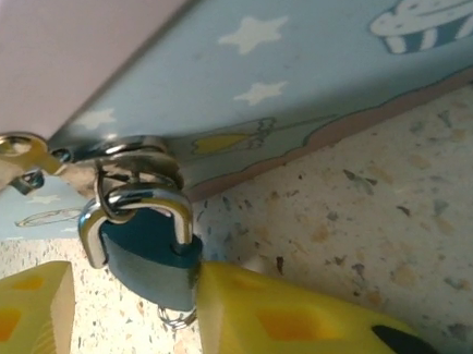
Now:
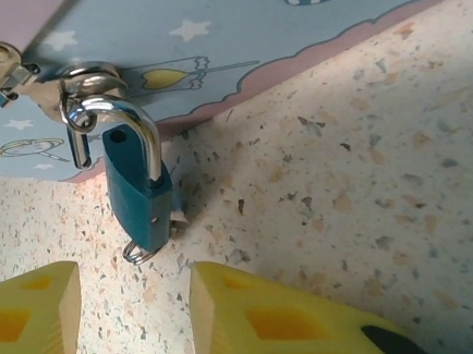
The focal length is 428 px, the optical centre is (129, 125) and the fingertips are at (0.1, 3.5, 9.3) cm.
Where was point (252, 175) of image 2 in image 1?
[291, 231]
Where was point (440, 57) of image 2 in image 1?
out of view
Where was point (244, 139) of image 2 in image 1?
[280, 189]
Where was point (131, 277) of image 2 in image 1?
[159, 326]
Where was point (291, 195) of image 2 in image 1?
[339, 259]
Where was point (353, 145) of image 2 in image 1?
[413, 210]
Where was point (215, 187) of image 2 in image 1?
[248, 239]
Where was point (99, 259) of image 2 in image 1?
[124, 302]
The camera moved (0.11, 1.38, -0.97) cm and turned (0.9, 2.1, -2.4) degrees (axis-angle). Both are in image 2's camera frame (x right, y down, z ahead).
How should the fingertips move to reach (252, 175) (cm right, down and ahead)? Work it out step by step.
In image 1: (291, 231)
Lens distortion: small
With the camera's turn undone = (291, 231) rotated by (-0.9, -2.1, 2.4) degrees = (269, 243)
Shift in y = 243 - 175 = 68 px
Pixels from centre = 243 - 125 = 118 px
Depth = (focal length * move down - pixels from centre * move ahead) / shift = (428 * 1.38 - 118 * (-0.97)) / 68 = (590.64 - (-114.46)) / 68 = 705.1 / 68 = 10.4 cm
Right of the camera = (x - centre x) * depth / focal length = (252 - 129) * 10.4 / 428 = 3.0 cm
Down from the camera = (y - centre y) * depth / focal length = (175 - 125) * 10.4 / 428 = 1.2 cm
From the fingertips = (right, down, depth) - fingertips = (3.0, 1.2, 10.4) - (0.1, 3.5, 9.3) = (2.9, -2.3, 1.1) cm
If I closed now, would that point be between the fingertips? no
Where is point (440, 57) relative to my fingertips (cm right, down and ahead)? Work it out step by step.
In image 1: out of view, so can't triangulate
Estimated depth: about 7.3 cm
Right of the camera = (x - centre x) * depth / focal length = (440 - 129) * 7.3 / 428 = 5.3 cm
Down from the camera = (y - centre y) * depth / focal length = (57 - 125) * 7.3 / 428 = -1.2 cm
From the fingertips = (right, down, depth) - fingertips = (5.3, -1.2, 7.3) - (0.1, 3.5, 9.3) = (5.2, -4.7, -2.0) cm
If I closed now, would that point be between the fingertips? no
